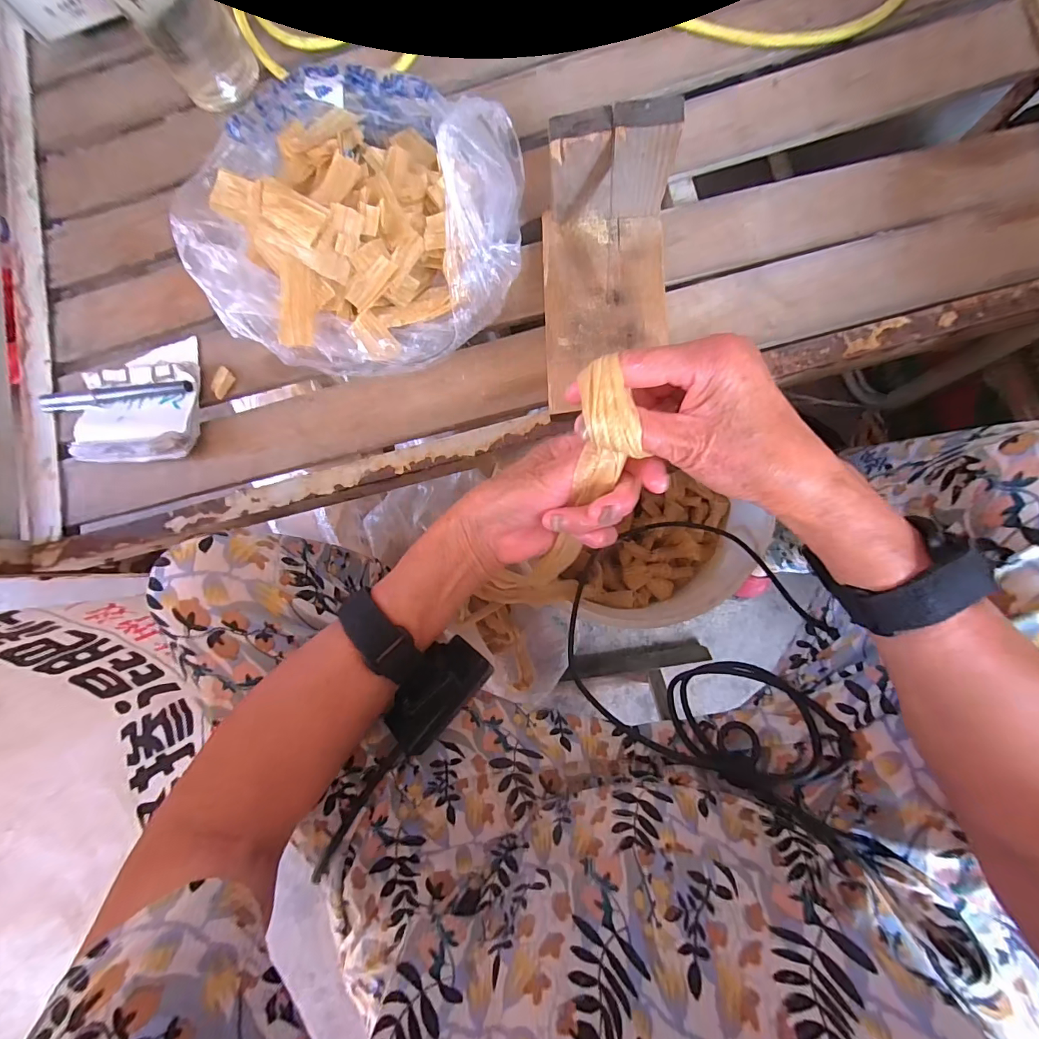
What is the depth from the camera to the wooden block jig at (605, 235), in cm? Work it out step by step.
Opposite edges: (595, 108), (575, 408)
Physical size parallel to the image plane ≈ 20.0 cm
Apparent size = √((595 - 575)² + (408 - 108)²) = 301 px
Focal length ≈ 440 px
Distance = focal length · physical size / apparent size = 440 · 20.0 / 301 = 29.2 cm
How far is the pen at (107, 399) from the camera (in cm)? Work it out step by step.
Opposite edges: (40, 406), (193, 385)
Physical size parallel to the image plane ≈ 13.0 cm
Apparent size = √((193 - 40)² + (406 - 385)²) = 154 px
Distance = focal length · physical size / apparent size = 440 · 13.0 / 154 = 37.1 cm
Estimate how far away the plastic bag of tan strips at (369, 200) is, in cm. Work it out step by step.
Opposite edges: (170, 220), (519, 220)
Physical size parallel to the image plane ≈ 26.6 cm
Apparent size = 519 - 170 = 349 px
Distance = focal length · physical size / apparent size = 440 · 26.6 / 349 = 33.5 cm
